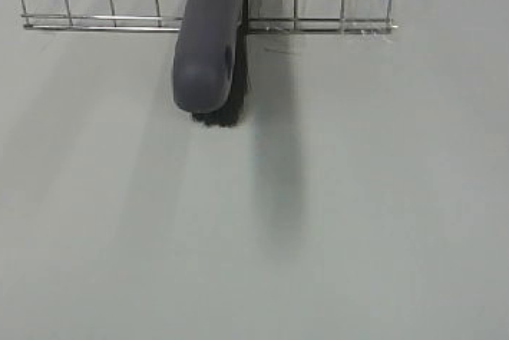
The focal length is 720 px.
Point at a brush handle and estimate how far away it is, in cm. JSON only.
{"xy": [205, 49], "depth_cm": 33.8}
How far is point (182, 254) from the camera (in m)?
0.44
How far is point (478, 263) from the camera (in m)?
0.42
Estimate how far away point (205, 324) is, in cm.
40.6
